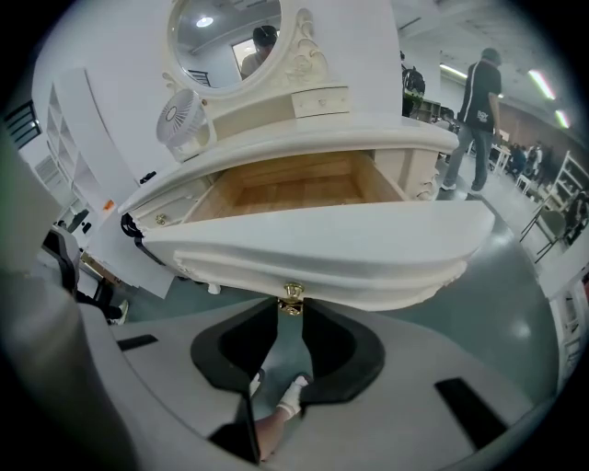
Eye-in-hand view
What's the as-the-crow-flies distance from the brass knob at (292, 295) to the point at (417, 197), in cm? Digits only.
30.8
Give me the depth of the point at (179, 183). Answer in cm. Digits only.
24.4
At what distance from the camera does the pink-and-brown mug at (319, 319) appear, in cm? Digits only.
Not in this picture.
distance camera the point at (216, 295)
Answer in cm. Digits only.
84.0
